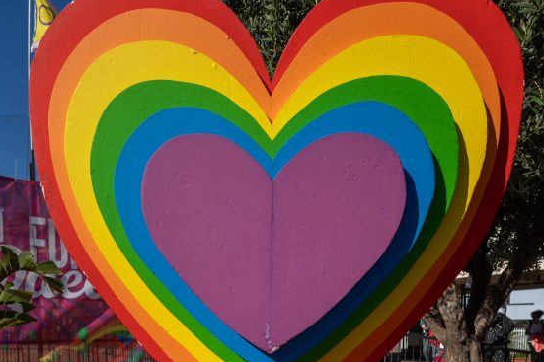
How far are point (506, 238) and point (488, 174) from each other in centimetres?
430

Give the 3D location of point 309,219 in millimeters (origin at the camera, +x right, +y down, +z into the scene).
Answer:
(208, 214, 3435)

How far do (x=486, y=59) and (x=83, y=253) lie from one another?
2.60 m

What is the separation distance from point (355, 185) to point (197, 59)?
3.87 ft

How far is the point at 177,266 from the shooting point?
136 inches

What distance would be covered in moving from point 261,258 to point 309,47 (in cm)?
126

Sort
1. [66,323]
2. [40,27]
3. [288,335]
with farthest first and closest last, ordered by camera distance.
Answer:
[40,27] > [66,323] > [288,335]

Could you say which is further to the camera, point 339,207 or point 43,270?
point 43,270

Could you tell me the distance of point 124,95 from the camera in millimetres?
3611

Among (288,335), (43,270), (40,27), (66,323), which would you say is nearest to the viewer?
(288,335)

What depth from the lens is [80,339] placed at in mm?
9942

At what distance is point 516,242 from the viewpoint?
7.20 m

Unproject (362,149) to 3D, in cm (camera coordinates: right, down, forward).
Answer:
(50, -17, 340)

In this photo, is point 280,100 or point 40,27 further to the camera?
point 40,27

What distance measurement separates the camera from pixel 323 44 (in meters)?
3.63

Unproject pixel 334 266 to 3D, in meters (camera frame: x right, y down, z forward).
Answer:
(0.34, 0.47, 3.37)

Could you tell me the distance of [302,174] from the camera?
3459 mm

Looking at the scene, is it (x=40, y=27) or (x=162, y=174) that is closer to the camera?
(x=162, y=174)

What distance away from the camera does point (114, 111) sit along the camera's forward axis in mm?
3605

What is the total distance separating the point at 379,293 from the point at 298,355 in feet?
1.88

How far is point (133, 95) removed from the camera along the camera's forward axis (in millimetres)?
3607

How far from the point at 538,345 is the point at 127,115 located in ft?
36.6

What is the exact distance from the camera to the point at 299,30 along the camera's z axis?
12.2ft
